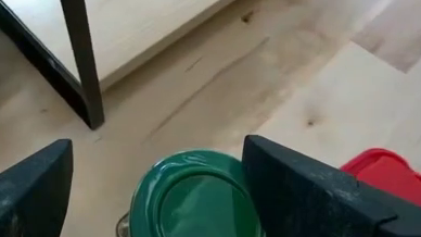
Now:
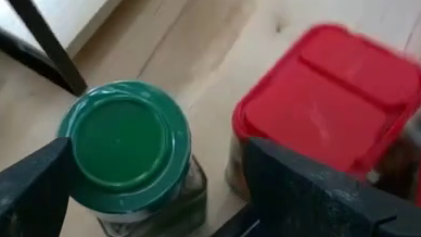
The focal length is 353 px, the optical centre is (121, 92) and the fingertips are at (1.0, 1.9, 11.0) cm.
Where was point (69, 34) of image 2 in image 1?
[108, 67]
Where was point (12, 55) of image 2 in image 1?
[35, 64]
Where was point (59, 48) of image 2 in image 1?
[94, 79]
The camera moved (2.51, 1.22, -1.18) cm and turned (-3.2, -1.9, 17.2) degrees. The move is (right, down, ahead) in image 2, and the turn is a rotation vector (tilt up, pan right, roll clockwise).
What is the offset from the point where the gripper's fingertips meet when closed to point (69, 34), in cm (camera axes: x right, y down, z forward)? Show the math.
In image 1: (108, 67)
Lens distortion: small
Corrected for the turn = (108, 67) rotated by (3.2, 1.9, -17.2) degrees = (110, 51)
Parallax in x = 110 - 69 = 41 px
Pixels from centre = 110 - 121 = -11 px
Depth = (focal length * move right - pixels from centre * move ahead) / parallax = (353 * 2.51 - (-11) * (-1.18)) / 41 = (886.03 - 12.98) / 41 = 873.05 / 41 = 21.3 cm
Right of the camera = (x - centre x) * depth / focal length = (69 - 121) * 21.3 / 353 = -3.1 cm
Down from the camera = (y - centre y) * depth / focal length = (34 - 92) * 21.3 / 353 = -3.5 cm
From the fingertips = (right, down, depth) - fingertips = (-3.1, -3.5, 21.3) - (1.0, 1.9, 11.0) = (-4.1, -5.4, 10.3) cm
Between the fingers? no
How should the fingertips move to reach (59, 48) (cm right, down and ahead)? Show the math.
In image 1: (94, 79)
Lens distortion: small
Corrected for the turn = (94, 79) rotated by (3.2, 1.9, -17.2) degrees = (100, 66)
Parallax in x = 100 - 59 = 41 px
Pixels from centre = 100 - 121 = -21 px
Depth = (focal length * move right - pixels from centre * move ahead) / parallax = (353 * 2.51 - (-21) * (-1.18)) / 41 = (886.03 - 24.78) / 41 = 861.25 / 41 = 21.0 cm
Right of the camera = (x - centre x) * depth / focal length = (59 - 121) * 21.0 / 353 = -3.7 cm
Down from the camera = (y - centre y) * depth / focal length = (48 - 92) * 21.0 / 353 = -2.6 cm
From the fingertips = (right, down, depth) - fingertips = (-3.7, -2.6, 21.0) - (1.0, 1.9, 11.0) = (-4.7, -4.5, 10.0) cm
Between the fingers? no
